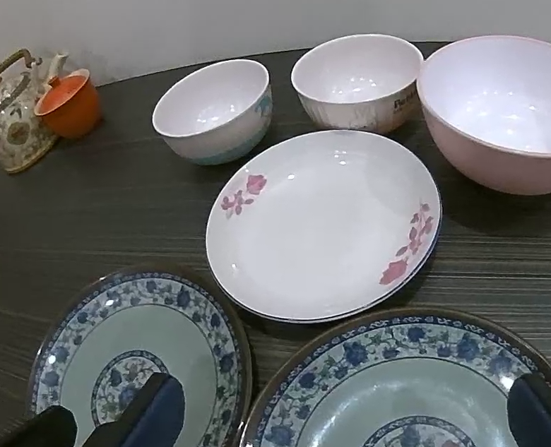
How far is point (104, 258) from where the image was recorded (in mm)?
377

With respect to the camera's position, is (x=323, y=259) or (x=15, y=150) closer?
(x=323, y=259)

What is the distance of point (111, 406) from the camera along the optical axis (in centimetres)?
27.6

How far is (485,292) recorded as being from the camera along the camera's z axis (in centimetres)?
25.5

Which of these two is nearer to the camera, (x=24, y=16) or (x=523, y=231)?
(x=523, y=231)

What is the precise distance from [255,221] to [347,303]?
0.355ft

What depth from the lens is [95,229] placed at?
40.7 centimetres

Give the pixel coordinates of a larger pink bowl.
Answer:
(520, 114)

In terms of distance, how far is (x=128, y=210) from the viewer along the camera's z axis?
16.12 inches

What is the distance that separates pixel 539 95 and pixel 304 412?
29.6 cm

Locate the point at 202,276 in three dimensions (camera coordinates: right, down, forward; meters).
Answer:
(-0.057, 0.040, 0.330)

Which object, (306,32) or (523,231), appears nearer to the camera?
(523,231)

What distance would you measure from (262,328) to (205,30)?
1.346 feet

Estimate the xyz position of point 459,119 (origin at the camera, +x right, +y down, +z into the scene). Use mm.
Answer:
(140, -83, 311)

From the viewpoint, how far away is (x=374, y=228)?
304 millimetres

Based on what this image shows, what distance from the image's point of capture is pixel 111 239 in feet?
1.281

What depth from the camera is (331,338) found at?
24.3cm

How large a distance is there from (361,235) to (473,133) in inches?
4.86
